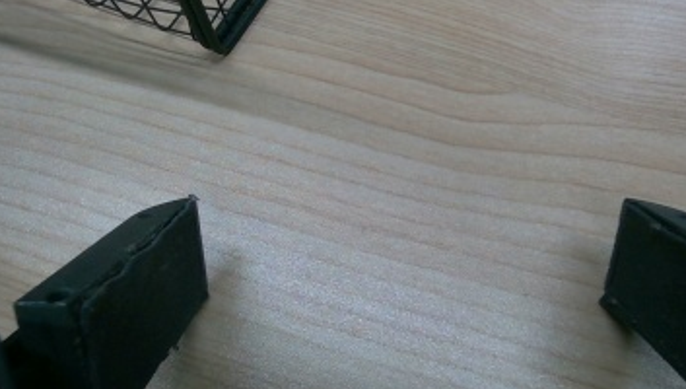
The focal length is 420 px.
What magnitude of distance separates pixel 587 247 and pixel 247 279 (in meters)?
0.081

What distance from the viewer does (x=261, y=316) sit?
9.6 centimetres

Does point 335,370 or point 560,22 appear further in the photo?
point 560,22

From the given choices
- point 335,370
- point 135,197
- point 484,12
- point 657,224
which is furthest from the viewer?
point 484,12

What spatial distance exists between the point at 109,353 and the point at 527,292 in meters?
0.081

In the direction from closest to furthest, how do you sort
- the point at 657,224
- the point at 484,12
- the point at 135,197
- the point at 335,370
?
the point at 657,224 < the point at 335,370 < the point at 135,197 < the point at 484,12

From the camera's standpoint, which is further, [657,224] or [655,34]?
[655,34]

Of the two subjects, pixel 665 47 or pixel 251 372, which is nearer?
pixel 251 372

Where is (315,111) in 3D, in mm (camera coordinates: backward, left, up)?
(-119, 7, 23)

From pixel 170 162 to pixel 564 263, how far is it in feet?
0.336

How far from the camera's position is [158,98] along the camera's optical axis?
124mm

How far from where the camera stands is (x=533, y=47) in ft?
0.411

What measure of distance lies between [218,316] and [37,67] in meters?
0.099

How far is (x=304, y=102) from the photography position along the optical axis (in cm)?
12.1

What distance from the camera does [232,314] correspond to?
3.80 inches

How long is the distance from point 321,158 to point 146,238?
0.053 m

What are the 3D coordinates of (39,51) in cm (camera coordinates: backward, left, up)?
(-13.5, 9.4, 4.4)

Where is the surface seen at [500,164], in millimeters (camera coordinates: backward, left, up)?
(-108, -41, 8)

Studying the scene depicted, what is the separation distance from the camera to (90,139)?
0.120 metres

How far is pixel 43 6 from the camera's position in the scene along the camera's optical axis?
5.69 inches

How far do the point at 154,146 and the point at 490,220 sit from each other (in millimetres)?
91

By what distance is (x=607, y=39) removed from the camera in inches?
4.92

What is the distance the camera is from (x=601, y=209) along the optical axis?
3.98 inches
